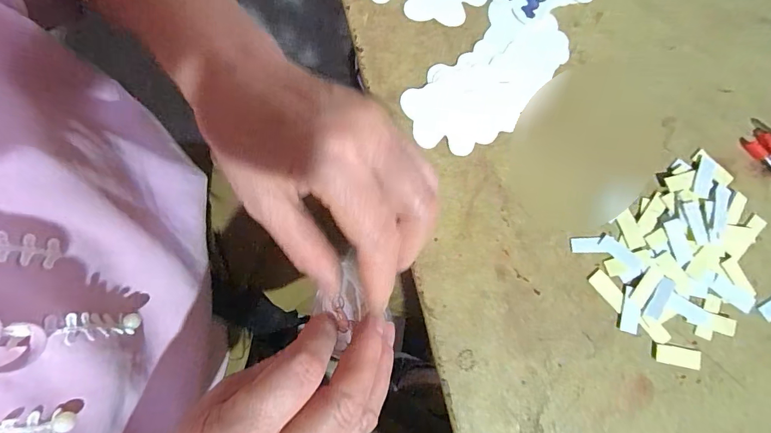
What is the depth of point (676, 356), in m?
0.25
